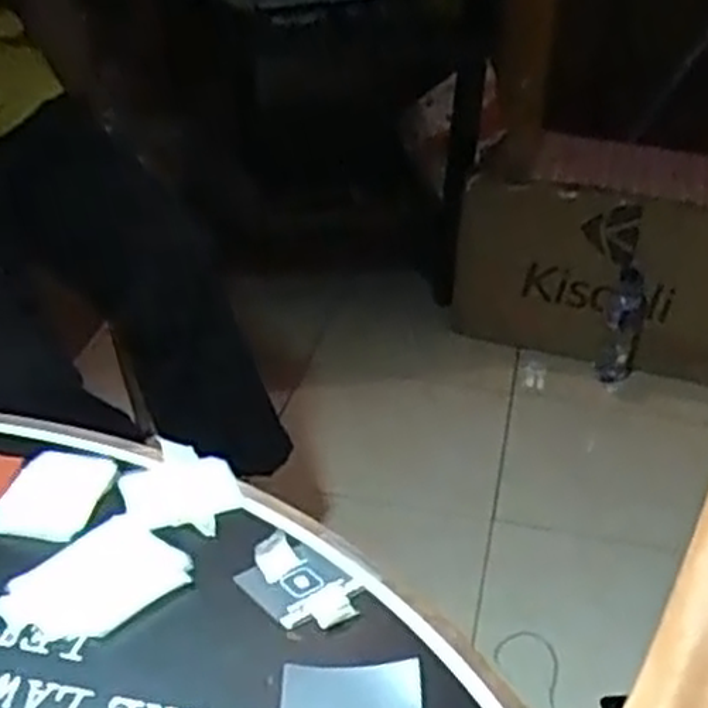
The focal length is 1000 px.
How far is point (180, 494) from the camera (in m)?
0.681
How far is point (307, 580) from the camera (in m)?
0.618
